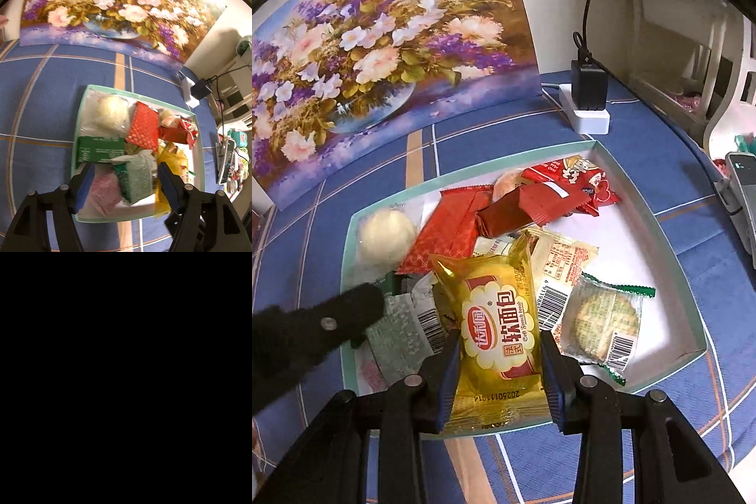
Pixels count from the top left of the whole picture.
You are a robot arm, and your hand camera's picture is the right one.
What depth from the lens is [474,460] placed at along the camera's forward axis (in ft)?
0.436

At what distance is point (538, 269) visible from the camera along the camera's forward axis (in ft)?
0.521

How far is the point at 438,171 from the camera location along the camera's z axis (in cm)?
28.6

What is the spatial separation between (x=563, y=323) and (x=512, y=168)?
6.60 inches

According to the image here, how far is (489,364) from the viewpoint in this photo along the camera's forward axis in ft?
0.324

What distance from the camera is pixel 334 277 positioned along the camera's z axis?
0.238 metres

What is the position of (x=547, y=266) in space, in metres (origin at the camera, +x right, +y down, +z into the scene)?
(0.030, 0.009, 0.161)

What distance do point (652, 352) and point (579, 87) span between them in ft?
0.978

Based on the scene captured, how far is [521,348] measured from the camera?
3.97 inches

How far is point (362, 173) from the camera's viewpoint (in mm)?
327

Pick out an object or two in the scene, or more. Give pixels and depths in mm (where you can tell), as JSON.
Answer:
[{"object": "yellow bread packet", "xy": [501, 329], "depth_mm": 102}, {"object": "green packet", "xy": [403, 334], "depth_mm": 126}, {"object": "charger", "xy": [588, 97], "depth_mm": 245}, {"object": "round white bun", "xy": [385, 237], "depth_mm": 195}, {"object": "flower painting", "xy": [369, 78]}, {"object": "wrapped round biscuit", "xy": [604, 318], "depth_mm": 152}]

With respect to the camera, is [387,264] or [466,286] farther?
[387,264]

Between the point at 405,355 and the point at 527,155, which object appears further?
the point at 527,155

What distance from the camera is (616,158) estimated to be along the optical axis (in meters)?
0.255

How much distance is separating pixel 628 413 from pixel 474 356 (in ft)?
0.230

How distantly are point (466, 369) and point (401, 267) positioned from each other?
0.355ft

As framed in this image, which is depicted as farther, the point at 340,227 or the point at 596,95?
the point at 340,227

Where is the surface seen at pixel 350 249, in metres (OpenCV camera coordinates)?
(-0.166, -0.006, 0.220)
